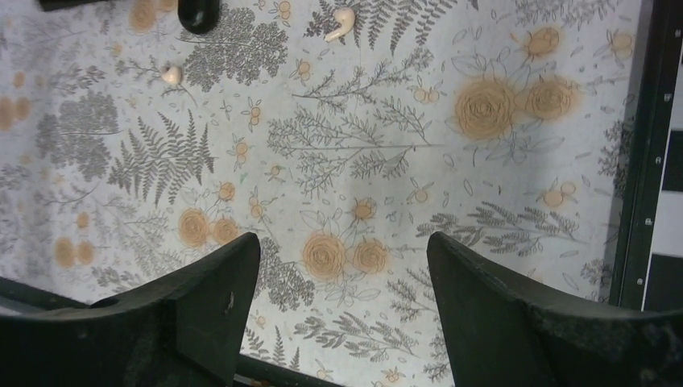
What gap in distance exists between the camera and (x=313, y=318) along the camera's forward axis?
1.001 ft

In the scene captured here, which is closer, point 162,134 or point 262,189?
point 262,189

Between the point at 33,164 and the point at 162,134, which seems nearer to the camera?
the point at 162,134

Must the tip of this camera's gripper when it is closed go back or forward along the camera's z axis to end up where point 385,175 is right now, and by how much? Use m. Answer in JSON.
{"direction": "forward", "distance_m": 0.129}

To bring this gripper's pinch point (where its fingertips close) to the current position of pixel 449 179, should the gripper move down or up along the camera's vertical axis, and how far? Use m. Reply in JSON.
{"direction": "up", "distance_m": 0.032}

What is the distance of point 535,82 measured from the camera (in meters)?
0.238

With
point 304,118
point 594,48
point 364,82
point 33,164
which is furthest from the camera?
point 33,164

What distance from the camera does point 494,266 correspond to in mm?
103

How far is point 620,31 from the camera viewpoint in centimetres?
21.9

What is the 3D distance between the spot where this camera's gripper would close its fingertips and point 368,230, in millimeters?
137

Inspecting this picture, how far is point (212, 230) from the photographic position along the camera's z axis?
0.344m

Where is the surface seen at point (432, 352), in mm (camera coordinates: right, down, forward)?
(68, 120, 268)

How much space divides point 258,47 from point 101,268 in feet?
1.035

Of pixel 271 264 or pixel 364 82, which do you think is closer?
pixel 364 82

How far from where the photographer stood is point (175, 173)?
360mm

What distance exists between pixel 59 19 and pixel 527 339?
22.90 inches

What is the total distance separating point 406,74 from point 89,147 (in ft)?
1.243

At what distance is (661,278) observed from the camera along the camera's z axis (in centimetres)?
19.9

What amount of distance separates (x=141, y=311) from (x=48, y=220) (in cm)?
50.6

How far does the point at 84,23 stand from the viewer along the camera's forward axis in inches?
16.06

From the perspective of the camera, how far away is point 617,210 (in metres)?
0.222

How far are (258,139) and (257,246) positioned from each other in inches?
7.65

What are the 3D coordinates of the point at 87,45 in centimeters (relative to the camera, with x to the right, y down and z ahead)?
(-30.4, -17.9, 40.7)

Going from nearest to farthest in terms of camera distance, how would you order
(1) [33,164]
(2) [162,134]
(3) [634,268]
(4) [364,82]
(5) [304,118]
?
(3) [634,268] < (4) [364,82] < (5) [304,118] < (2) [162,134] < (1) [33,164]

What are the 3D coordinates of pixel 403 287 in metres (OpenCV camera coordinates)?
(0.047, 0.071, 0.275)

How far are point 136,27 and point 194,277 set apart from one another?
1.303ft

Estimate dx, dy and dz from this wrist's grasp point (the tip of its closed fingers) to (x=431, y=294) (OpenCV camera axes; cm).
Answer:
(6.7, 5.6, 11.8)
